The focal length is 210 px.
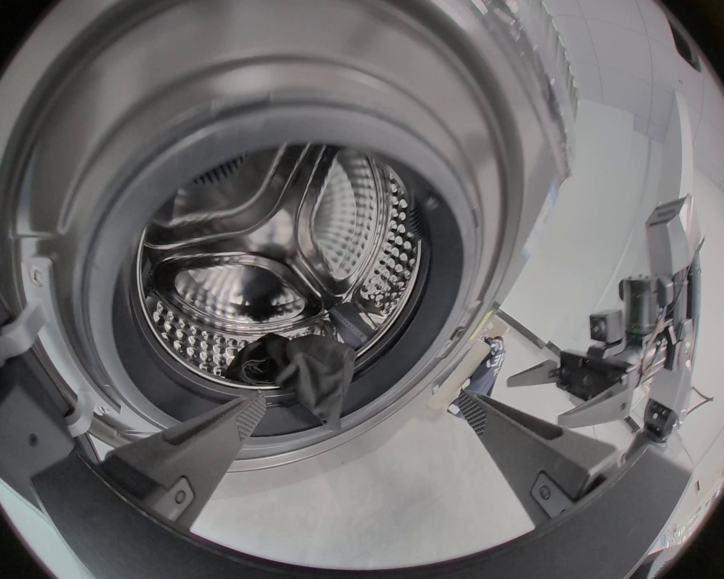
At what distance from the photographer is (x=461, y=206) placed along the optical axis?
131 mm

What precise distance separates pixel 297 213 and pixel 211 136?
0.314 metres

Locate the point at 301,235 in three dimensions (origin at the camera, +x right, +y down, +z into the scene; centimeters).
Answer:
(-11.4, -10.2, 37.6)

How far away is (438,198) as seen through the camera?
130 millimetres

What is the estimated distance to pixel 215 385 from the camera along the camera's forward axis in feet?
0.635

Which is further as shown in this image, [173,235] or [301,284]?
[301,284]

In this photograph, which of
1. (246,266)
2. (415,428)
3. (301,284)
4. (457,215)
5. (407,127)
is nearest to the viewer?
(407,127)

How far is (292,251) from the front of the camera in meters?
0.385

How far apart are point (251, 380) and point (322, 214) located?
0.316 meters

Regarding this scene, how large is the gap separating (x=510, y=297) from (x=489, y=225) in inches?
94.83

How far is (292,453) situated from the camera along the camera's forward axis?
232 millimetres

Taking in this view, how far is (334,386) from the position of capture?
0.732 ft

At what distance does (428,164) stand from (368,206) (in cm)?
35.3

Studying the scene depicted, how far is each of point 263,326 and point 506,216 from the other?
20.08 inches

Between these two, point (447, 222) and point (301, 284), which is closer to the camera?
point (447, 222)

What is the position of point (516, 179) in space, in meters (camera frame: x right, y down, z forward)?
(0.142, -0.101, 0.149)

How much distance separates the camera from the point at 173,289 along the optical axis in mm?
309

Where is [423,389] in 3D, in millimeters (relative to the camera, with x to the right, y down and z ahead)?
(104, 168, 318)

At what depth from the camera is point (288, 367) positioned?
0.236 meters

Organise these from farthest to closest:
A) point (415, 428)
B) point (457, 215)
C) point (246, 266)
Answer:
1. point (415, 428)
2. point (246, 266)
3. point (457, 215)

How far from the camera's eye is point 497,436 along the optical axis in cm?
6.1

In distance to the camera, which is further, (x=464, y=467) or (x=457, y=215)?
(x=464, y=467)

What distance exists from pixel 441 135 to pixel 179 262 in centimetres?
43.6
